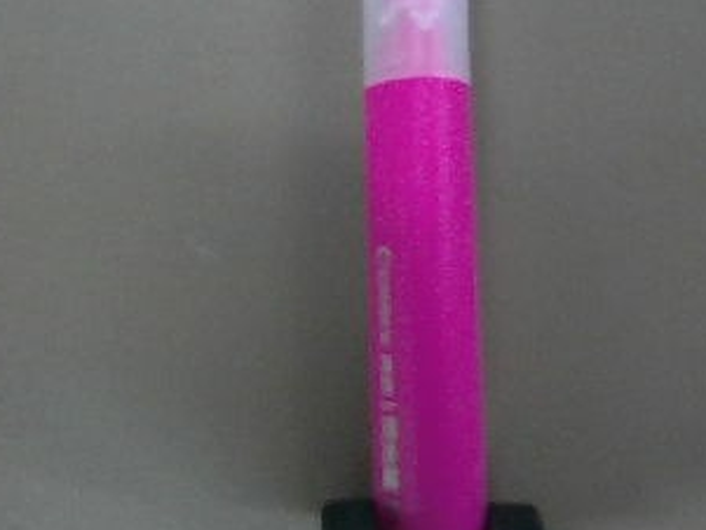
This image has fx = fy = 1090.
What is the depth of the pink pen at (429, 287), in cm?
14.8
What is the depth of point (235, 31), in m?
0.164
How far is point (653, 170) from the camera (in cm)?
16.3
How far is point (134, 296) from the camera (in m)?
0.161
